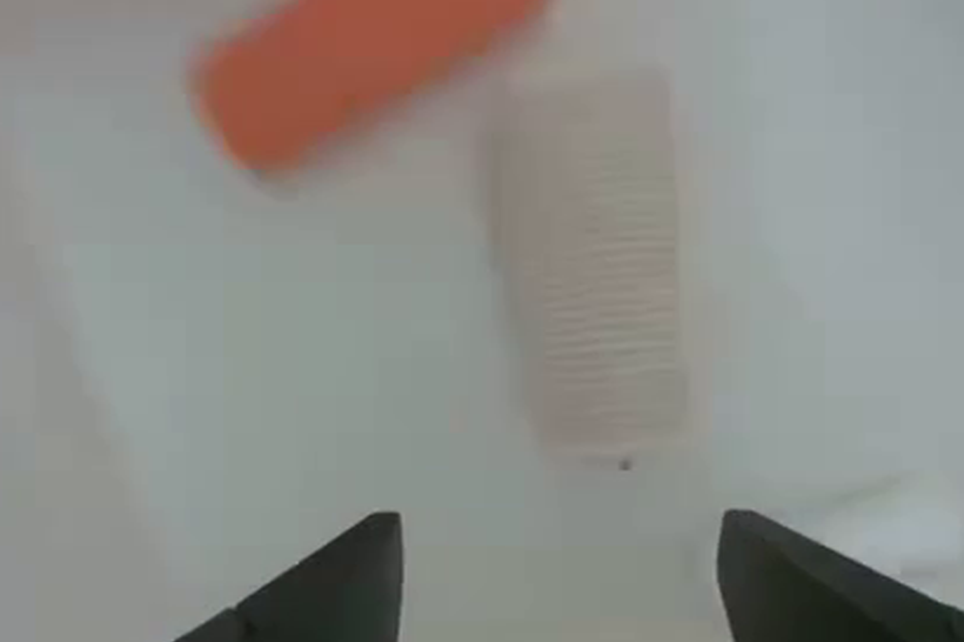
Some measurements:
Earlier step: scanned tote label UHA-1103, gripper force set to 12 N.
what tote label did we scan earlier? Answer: The scanned tote label was UHA-1103.
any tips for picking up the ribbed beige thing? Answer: Grip gently across its narrow sides.
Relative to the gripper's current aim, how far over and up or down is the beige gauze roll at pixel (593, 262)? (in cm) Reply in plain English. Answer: Slide 2.0 cm to the right and 1.7 cm up.
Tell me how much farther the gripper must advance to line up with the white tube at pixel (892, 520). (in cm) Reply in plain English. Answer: About 12.6 cm along the axis.
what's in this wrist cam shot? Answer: A blurry view of a ribbed beige item, an orange object and a white object on a pale surface, with two dark gripper fingers at the bottom edge.
